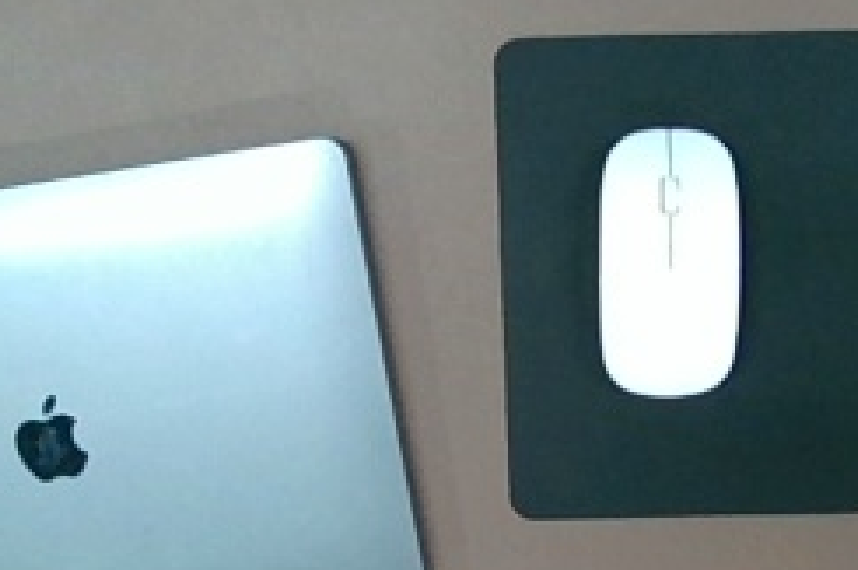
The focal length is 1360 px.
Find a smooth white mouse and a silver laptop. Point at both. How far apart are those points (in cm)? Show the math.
Smooth white mouse: pixel (667, 183), depth: about 56.2 cm
Silver laptop: pixel (57, 421), depth: about 59.1 cm
Difference in the image plane: about 28.2 cm
Depth difference = 59.1 - 56.2 = 2.9 cm
Distance = sqrt(difference in the image plane^2 + depth difference^2) = sqrt(28.2^2 + 2.9^2) = 28.3 cm
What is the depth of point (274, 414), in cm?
59.2
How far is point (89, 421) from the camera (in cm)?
59.1
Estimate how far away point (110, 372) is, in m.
0.587
